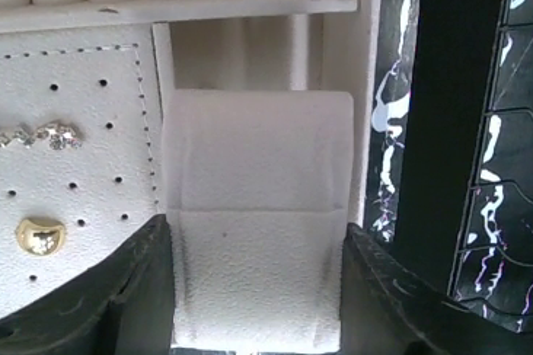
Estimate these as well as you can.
Q: Check whether the width of the tiny gold stud @ (41, 237) is under 0.03 metres.
a. No
b. Yes
A: b
